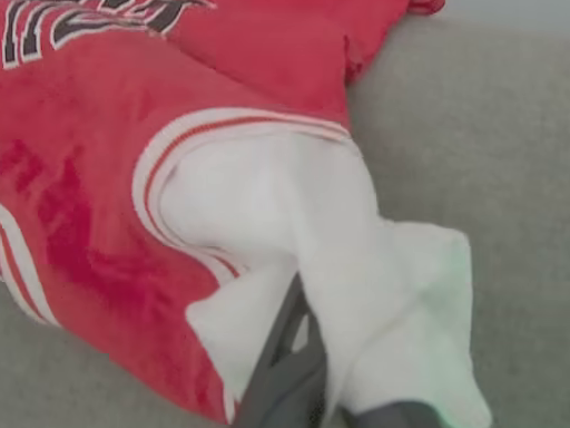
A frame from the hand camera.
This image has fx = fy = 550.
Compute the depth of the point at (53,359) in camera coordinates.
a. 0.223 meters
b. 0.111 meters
a.
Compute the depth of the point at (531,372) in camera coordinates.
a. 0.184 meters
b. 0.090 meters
a.
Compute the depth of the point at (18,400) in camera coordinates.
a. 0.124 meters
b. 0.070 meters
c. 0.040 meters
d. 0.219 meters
d.
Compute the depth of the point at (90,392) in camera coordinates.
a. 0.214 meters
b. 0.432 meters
a.
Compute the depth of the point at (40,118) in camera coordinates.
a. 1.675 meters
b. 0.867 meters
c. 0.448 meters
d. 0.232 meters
d.
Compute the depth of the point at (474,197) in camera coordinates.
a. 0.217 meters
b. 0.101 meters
a.
